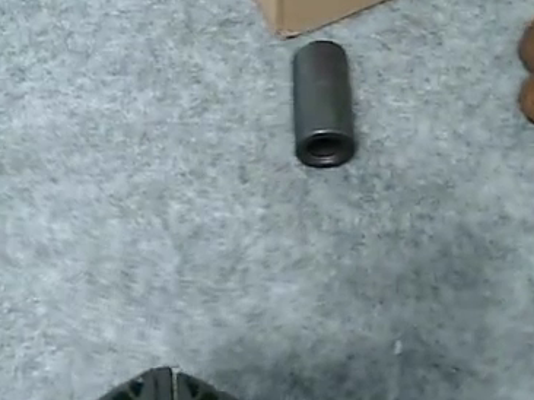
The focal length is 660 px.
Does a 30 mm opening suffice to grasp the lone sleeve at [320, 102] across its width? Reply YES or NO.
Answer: YES
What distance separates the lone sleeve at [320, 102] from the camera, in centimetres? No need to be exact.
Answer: 19 cm
